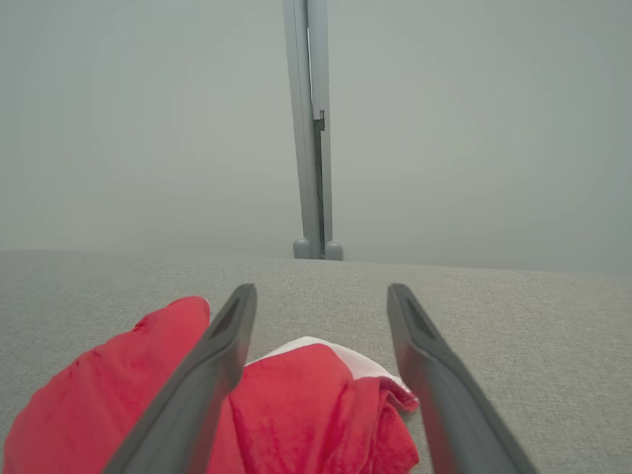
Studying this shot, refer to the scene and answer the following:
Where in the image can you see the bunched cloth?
(316, 408)

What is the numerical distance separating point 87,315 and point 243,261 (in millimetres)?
170

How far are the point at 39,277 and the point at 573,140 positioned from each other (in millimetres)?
810

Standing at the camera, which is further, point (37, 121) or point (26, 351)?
point (37, 121)

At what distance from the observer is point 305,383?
159 millimetres

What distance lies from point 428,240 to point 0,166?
3.434 feet

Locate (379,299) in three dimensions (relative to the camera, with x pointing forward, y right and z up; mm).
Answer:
(314, 62, -61)

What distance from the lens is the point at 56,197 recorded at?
816 millimetres

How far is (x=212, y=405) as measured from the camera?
0.226 feet

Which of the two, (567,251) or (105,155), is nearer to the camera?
(567,251)

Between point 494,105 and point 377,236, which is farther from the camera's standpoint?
point 377,236

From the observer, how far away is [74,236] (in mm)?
862

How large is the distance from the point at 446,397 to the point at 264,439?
0.338 ft

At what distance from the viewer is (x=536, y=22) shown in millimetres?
488

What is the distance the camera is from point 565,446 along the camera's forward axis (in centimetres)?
17.4

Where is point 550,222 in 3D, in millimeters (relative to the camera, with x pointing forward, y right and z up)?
(606, 437, 28)

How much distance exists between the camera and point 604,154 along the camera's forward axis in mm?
541

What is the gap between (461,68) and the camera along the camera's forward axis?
53.3 cm
